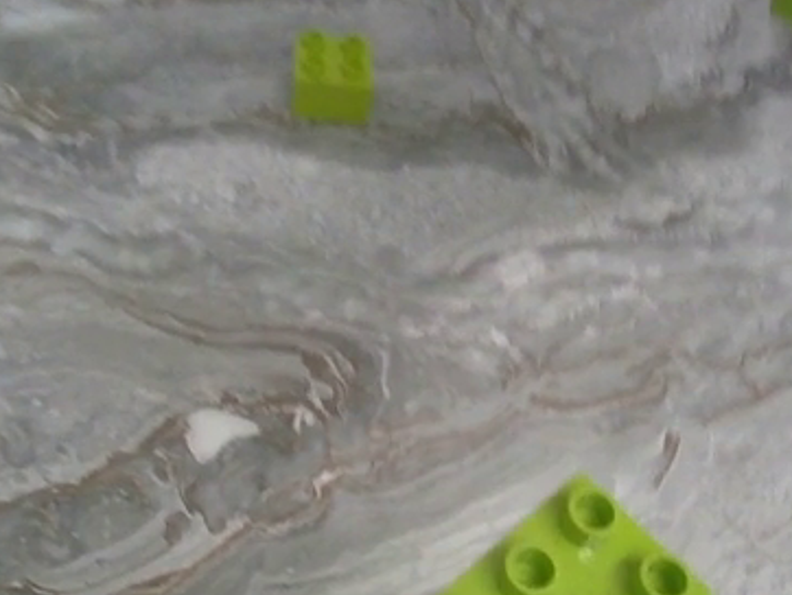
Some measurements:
**Question:** To pick up the small spare lime-green brick at (335, 73), how wide is it across?
1: 46 mm
2: 32 mm
**Answer:** 2

